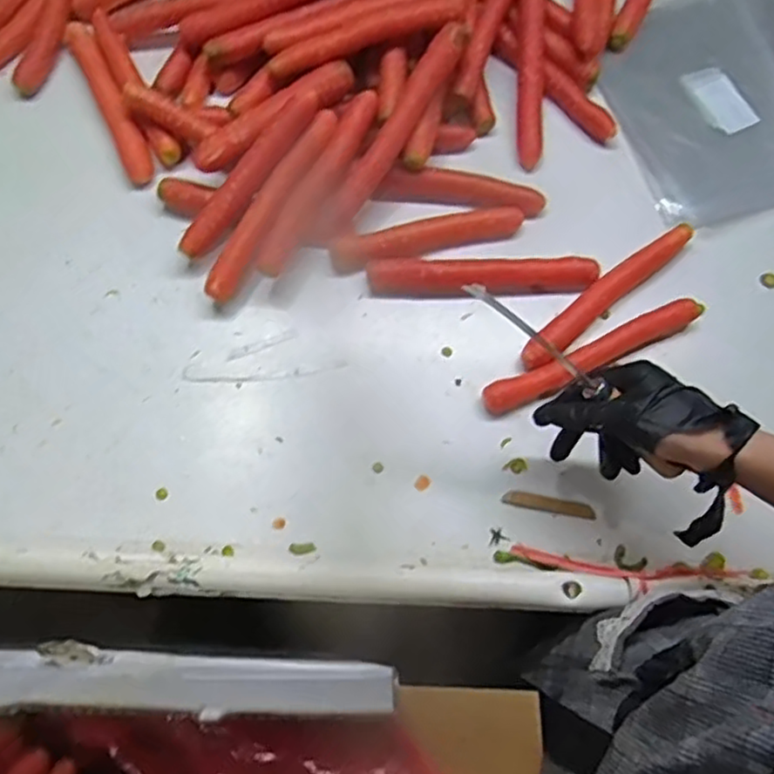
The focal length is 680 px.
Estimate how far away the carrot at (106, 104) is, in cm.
64.2
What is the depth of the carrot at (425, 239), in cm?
59.9
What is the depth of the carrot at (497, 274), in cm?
59.3
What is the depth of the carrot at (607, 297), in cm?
58.9
